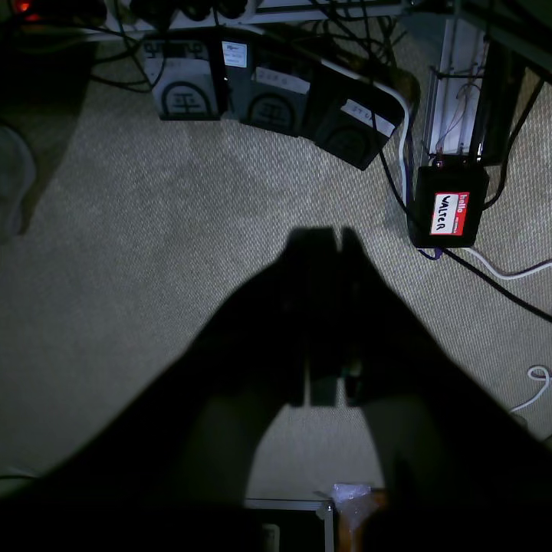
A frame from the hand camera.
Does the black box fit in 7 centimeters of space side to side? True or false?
False
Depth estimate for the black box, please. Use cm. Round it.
57 centimeters
